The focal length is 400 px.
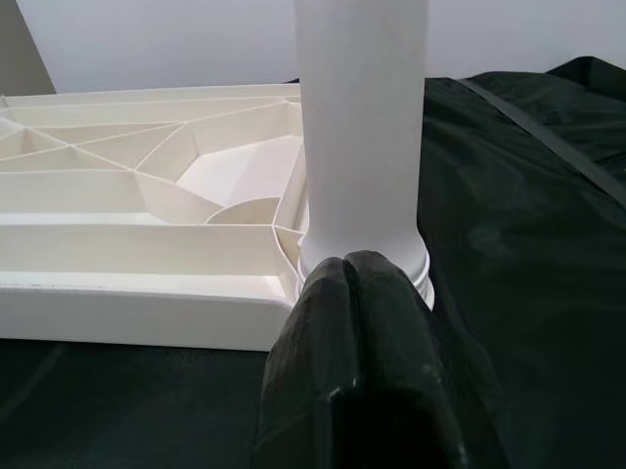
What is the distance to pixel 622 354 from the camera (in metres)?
0.17

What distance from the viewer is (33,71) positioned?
51.3 cm

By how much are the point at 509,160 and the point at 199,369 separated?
11.79 inches

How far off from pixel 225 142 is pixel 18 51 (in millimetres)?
396

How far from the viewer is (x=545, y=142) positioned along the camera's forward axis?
0.37 m

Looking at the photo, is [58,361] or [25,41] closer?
[58,361]

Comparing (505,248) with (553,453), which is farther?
(505,248)

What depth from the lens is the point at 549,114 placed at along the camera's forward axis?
41.7 centimetres

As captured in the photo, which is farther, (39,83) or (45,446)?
(39,83)

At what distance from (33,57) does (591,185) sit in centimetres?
63.5

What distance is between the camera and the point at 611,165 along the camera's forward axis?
0.33m

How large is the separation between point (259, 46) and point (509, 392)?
45.1 cm

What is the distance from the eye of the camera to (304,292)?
0.07 metres

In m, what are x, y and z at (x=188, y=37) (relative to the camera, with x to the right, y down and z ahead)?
(-0.153, -0.235, 0.480)

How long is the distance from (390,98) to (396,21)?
0.061 ft

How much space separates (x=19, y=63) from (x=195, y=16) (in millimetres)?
240

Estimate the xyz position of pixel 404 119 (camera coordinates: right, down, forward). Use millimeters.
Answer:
(24, -29, 104)

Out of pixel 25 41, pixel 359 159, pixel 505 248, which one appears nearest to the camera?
pixel 359 159

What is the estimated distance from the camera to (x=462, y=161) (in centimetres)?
33.3

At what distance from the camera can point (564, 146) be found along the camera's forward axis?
35.9 centimetres

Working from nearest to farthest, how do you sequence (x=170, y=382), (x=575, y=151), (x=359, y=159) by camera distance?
(x=359, y=159)
(x=170, y=382)
(x=575, y=151)

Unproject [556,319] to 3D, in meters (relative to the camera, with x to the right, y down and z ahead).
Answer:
(0.113, 0.042, 0.183)

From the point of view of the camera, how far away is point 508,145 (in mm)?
365
